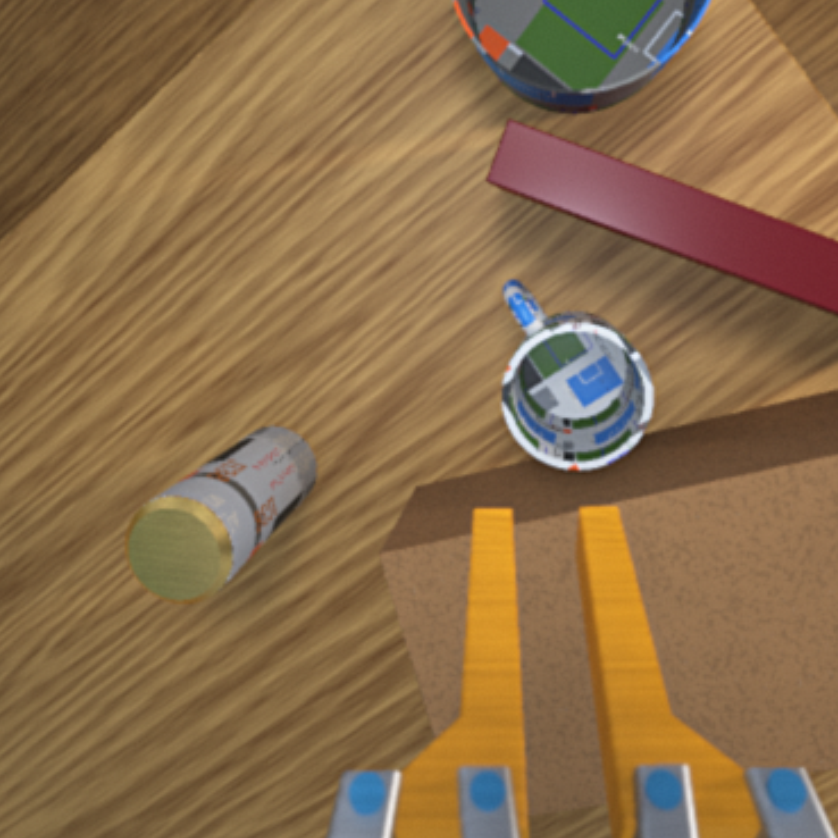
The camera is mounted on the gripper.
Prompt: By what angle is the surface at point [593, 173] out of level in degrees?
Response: 0

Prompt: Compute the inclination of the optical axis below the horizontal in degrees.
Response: 72

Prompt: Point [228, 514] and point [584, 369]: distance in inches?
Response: 8.2

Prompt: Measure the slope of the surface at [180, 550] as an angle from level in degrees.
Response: 0

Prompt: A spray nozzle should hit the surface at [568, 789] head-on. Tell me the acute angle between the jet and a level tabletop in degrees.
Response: 90

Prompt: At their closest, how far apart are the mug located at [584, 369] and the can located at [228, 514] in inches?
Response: 5.2

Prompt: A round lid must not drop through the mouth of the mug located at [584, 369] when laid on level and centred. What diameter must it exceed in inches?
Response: 2.6

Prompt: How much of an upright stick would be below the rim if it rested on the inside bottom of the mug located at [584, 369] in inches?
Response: 2.9

